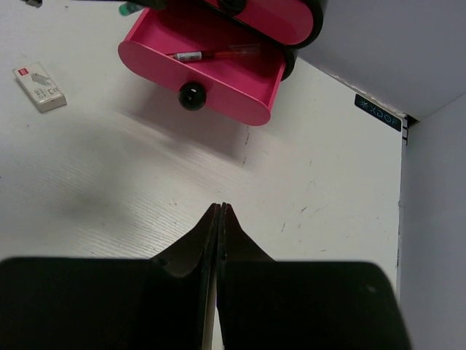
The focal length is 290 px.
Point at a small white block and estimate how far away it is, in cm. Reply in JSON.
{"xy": [40, 87], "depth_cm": 32.7}
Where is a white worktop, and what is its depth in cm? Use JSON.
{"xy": [145, 189], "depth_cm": 33.7}
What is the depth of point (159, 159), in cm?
35.8
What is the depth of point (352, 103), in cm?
52.9
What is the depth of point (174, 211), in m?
0.34
